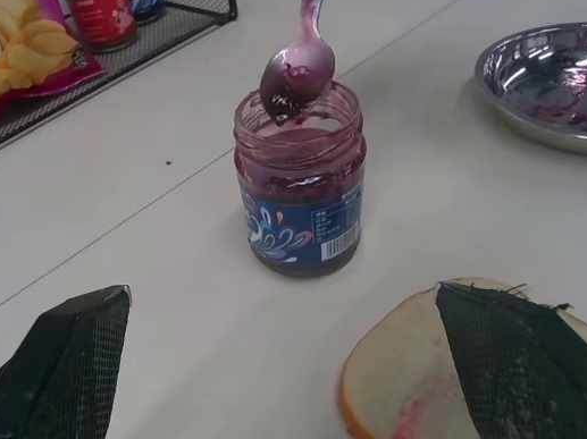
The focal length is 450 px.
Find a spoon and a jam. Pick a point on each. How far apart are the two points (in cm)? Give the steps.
Spoon: at (299, 53), depth ≈ 17.1 cm
Jam: at (301, 182), depth ≈ 17.5 cm
Offset across the image ≈ 4.9 cm
Depth offset = 17.5 − 17.1 = 0.4 cm
Distance = √(offset across the image² + depth offset²) = √(4.9² + 0.4²) = 4.9 cm
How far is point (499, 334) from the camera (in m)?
0.078
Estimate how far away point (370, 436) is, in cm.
15.6
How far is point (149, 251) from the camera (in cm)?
25.1
